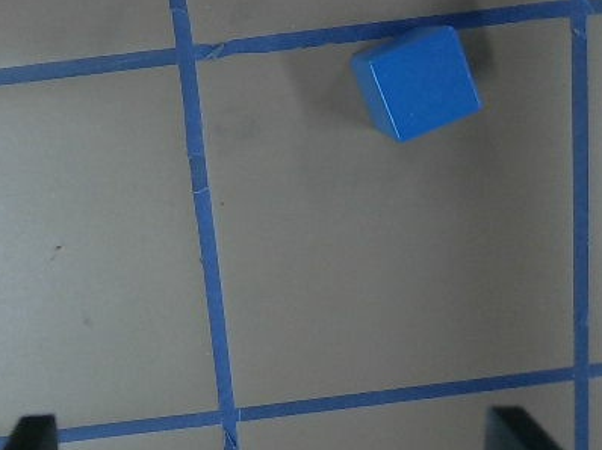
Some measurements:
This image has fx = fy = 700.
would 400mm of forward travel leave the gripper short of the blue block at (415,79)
no
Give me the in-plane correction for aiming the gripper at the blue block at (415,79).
95mm to the right, then 84mm up
